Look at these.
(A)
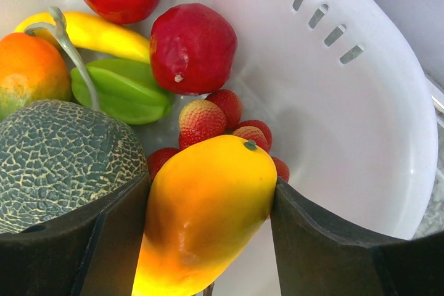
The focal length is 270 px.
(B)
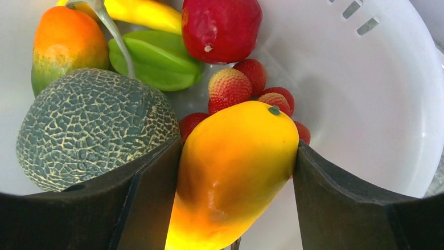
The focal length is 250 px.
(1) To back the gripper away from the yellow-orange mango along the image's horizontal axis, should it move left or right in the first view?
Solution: right
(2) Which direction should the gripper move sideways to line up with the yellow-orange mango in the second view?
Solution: left
